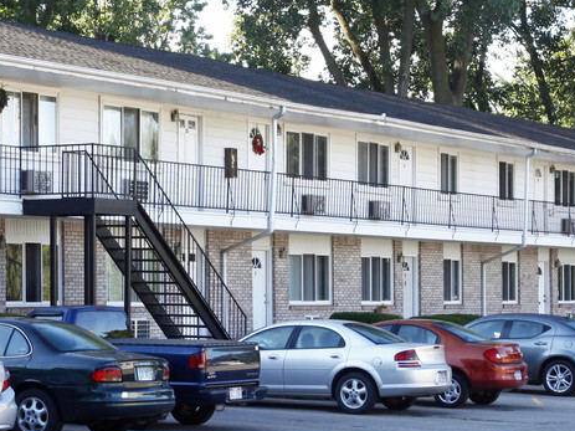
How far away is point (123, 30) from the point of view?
4952 cm

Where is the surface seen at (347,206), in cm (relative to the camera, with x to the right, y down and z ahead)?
(143, -21, 3741)

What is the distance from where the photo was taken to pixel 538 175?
157ft

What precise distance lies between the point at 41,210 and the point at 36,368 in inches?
409

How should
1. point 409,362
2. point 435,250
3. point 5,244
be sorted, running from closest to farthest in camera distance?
point 409,362 → point 5,244 → point 435,250

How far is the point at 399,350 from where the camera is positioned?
74.0 ft

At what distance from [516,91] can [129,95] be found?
43162 mm

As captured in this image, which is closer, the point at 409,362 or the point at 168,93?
the point at 409,362

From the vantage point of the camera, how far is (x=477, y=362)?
24.6 metres

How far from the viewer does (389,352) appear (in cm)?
2255

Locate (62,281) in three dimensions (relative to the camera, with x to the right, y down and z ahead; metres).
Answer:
(-4.38, 1.29, 29.47)

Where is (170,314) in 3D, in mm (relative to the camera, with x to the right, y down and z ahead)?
(-2151, 1834, 28063)

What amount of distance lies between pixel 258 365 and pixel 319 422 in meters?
1.18

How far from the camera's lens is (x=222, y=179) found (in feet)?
109

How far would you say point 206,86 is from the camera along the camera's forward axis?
3256 cm

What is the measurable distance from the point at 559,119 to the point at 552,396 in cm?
4499

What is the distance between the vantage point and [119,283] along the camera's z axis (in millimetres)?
31533

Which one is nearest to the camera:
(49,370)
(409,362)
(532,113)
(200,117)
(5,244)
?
(49,370)

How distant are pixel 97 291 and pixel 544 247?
66.1ft

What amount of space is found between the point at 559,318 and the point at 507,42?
40.9 meters

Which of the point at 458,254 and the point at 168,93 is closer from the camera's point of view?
the point at 168,93

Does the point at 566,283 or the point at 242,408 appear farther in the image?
the point at 566,283

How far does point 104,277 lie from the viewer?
31.0 m
